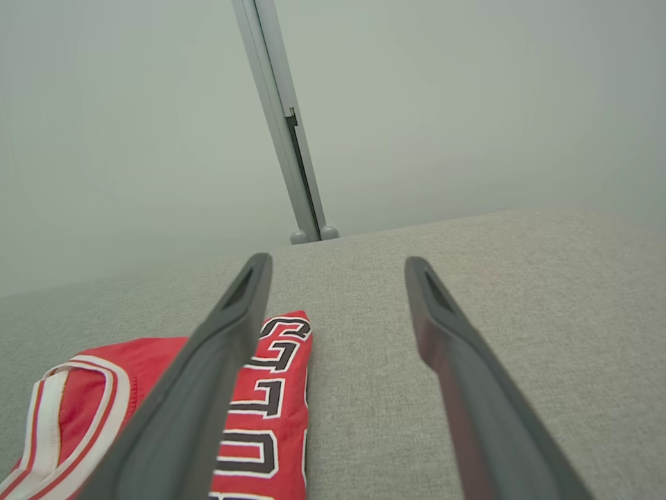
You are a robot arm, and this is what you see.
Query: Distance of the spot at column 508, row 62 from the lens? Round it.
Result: Approx. 56 centimetres.
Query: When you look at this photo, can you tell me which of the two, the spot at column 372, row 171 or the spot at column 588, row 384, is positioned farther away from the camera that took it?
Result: The spot at column 372, row 171.
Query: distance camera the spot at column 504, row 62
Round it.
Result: Approx. 56 centimetres.
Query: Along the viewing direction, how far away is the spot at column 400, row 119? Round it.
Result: Approx. 63 centimetres.
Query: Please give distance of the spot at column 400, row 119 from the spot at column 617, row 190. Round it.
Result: Approx. 46 centimetres.
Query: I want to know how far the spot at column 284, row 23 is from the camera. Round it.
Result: Approx. 57 centimetres.
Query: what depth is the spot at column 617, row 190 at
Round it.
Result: Approx. 65 centimetres.
